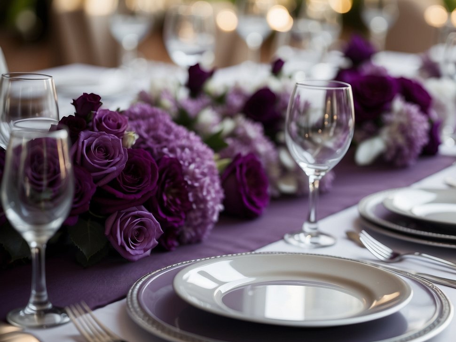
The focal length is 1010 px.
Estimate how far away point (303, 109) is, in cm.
125.3
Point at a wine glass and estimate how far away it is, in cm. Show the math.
Location: (318, 143)
Edge pixels: (308, 247), (324, 80)
Size in pixels = sqrt((324 - 308)**2 + (247 - 80)**2) = 168 px
Actual size ~ 20.8 cm
Distance from the camera = focal length * actual size / size in pixels = 1010 * 20.8 / 168 = 125.0 cm
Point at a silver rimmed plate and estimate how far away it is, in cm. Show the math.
Location: (284, 339)
Edge pixels: (129, 314), (441, 330)
Size in pixels = sqrt((441 - 129)**2 + (330 - 314)**2) = 312 px
Actual size ~ 31.3 cm
Distance from the camera = focal length * actual size / size in pixels = 1010 * 31.3 / 312 = 101.3 cm
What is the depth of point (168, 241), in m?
1.253
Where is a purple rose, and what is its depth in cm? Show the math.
Location: (129, 184)
Edge pixels: (98, 212), (154, 160)
Size in pixels = sqrt((154 - 98)**2 + (212 - 160)**2) = 76 px
Actual size ~ 8.9 cm
Distance from the camera = focal length * actual size / size in pixels = 1010 * 8.9 / 76 = 118.3 cm
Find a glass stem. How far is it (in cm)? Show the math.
Location: (38, 280)
Edge pixels: (38, 243), (38, 310)
Size in pixels = 310 - 243 = 67 px
Actual size ~ 6.7 cm
Distance from the camera = focal length * actual size / size in pixels = 1010 * 6.7 / 67 = 101.0 cm
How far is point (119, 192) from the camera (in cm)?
116.1
